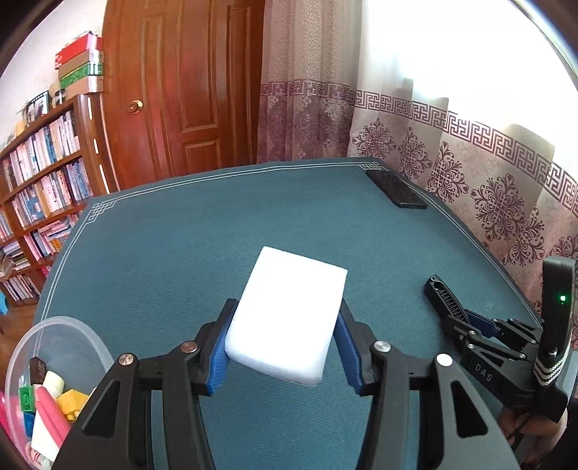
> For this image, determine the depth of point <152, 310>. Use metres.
0.197 m.
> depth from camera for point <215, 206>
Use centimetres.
34.6 cm.
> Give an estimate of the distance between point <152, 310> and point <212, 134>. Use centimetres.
100.9 cm.
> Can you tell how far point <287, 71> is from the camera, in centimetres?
51.3 cm.
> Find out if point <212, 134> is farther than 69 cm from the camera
Yes.
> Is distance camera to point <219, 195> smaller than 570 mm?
Yes.
